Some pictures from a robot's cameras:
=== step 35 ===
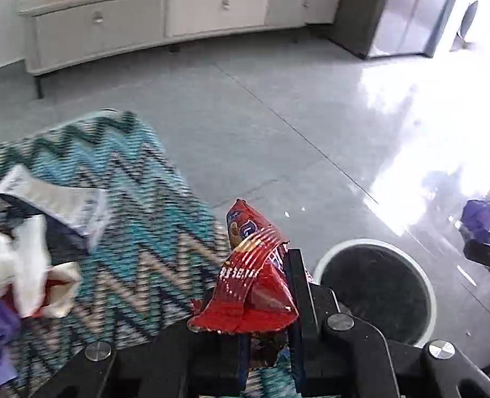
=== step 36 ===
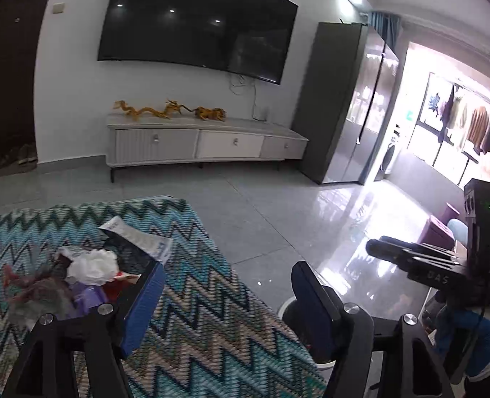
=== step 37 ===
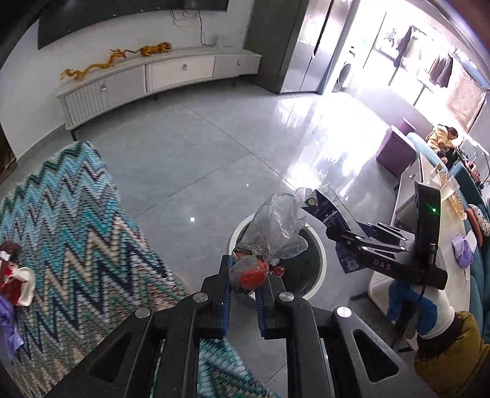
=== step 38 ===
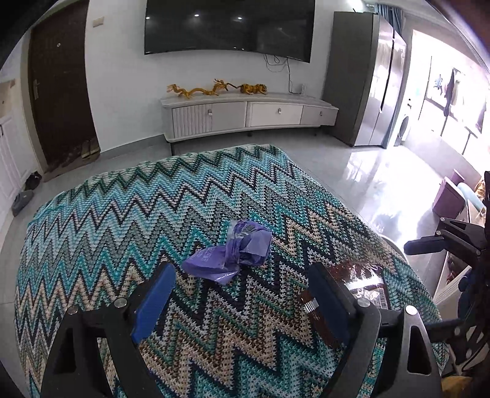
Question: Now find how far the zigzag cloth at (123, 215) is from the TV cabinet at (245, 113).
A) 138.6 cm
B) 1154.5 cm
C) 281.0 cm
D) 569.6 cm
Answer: A

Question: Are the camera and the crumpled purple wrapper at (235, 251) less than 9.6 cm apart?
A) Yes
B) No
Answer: B

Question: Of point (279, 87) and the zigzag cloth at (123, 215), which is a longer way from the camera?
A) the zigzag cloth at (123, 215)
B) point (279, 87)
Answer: B

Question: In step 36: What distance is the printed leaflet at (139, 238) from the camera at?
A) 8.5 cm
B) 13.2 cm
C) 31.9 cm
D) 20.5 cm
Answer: C

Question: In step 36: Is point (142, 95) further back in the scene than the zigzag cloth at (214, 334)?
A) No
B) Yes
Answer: B

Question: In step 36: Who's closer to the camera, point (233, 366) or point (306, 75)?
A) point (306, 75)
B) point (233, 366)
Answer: B

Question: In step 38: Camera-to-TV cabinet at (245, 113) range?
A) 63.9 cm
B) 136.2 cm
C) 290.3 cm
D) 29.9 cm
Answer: B

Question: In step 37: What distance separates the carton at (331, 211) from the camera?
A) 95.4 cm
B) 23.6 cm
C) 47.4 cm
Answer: B

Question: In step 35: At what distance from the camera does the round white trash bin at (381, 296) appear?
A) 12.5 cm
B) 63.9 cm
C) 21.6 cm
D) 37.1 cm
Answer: B

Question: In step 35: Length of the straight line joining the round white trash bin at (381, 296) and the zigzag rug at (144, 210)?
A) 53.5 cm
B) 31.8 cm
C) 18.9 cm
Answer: A

